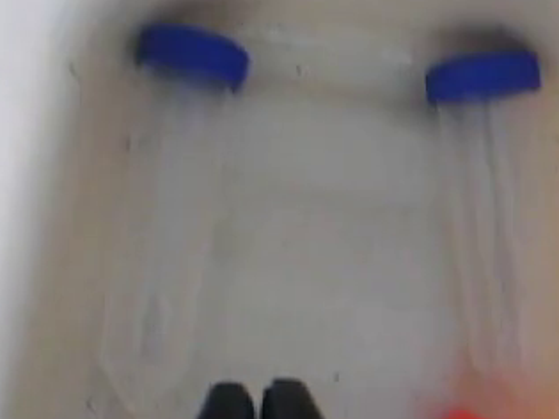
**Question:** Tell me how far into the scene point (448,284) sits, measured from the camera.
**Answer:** Approximately 28.5 centimeters.

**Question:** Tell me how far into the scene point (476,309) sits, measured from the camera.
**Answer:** Approximately 28.4 centimeters.

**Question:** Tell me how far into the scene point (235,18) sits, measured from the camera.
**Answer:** Approximately 28.2 centimeters.

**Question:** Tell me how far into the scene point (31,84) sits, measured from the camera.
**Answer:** Approximately 18.8 centimeters.

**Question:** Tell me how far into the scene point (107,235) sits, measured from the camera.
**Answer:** Approximately 27.5 centimeters.

